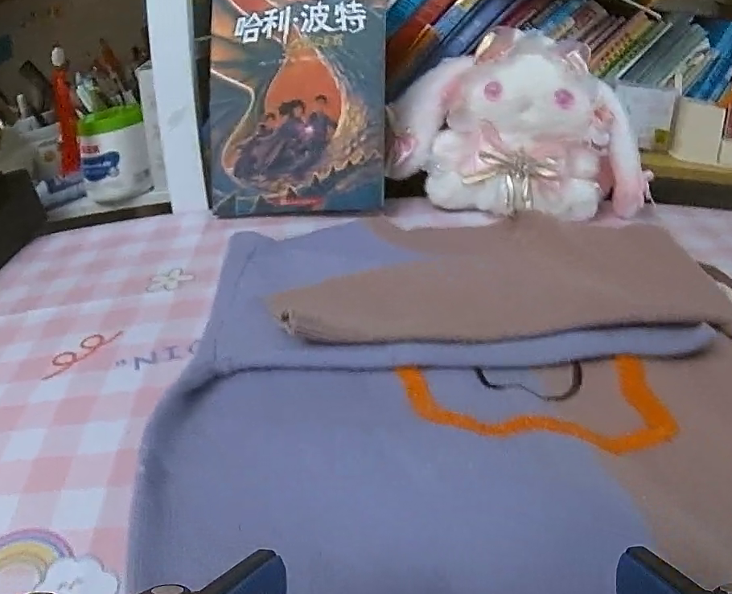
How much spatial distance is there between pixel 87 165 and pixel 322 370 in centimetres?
46.3

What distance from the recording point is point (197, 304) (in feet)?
1.365

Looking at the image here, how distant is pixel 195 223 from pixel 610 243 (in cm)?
37.1

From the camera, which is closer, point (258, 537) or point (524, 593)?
point (524, 593)

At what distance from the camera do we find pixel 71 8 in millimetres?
730

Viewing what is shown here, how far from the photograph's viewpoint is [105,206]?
0.647 meters

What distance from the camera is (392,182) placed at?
1.868ft

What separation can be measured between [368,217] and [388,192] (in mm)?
49

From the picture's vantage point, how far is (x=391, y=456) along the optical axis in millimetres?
254

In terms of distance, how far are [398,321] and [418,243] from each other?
0.132m

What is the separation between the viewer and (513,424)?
0.837 ft

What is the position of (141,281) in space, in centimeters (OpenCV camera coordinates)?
(-17.9, -1.8, 45.8)

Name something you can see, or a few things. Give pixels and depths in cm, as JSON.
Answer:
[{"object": "plush rabbit", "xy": [524, 132], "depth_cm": 49.5}, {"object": "upright book", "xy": [299, 100], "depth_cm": 51.8}]

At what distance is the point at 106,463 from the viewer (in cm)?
27.8

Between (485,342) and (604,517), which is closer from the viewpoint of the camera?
(604,517)

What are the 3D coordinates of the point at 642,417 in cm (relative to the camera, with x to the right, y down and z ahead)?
(13.8, 5.8, 27.4)

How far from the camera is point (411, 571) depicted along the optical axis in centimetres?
20.3

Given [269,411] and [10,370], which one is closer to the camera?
[269,411]
